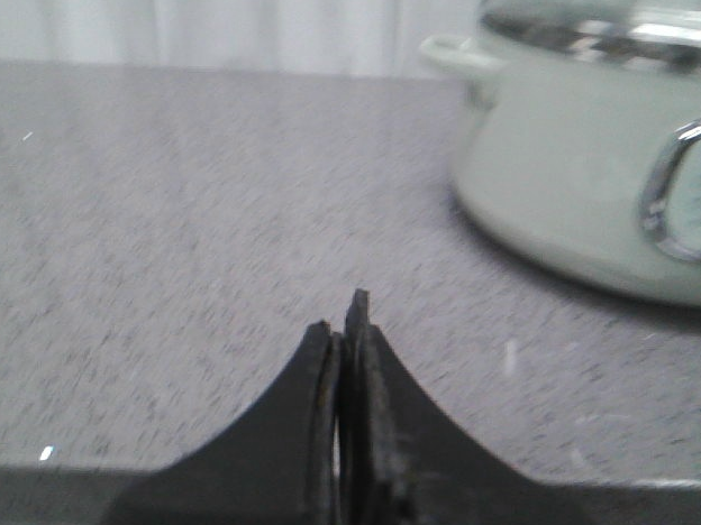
range to the pot at (574, 184)	28.2 cm.
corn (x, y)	Not visible.
